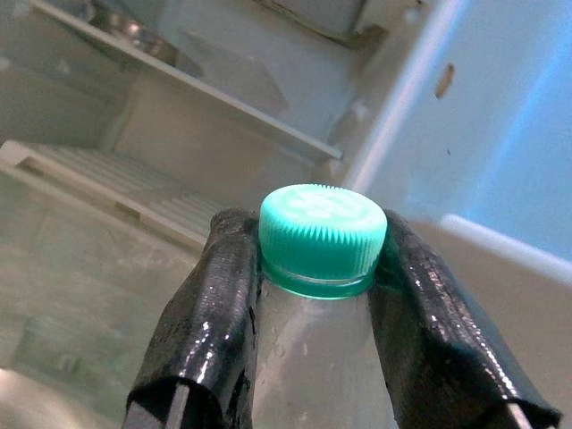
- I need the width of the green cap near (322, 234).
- 0.027 metres
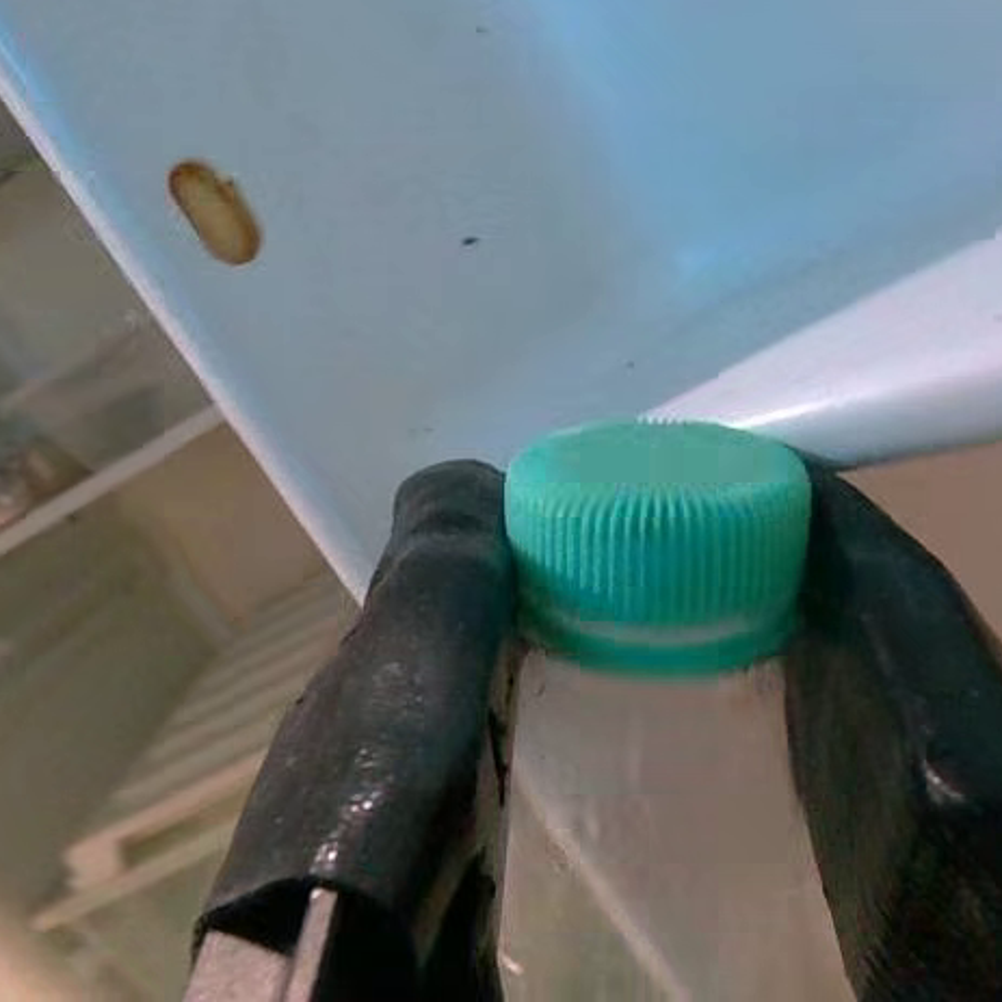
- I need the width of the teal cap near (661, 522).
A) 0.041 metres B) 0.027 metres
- B)
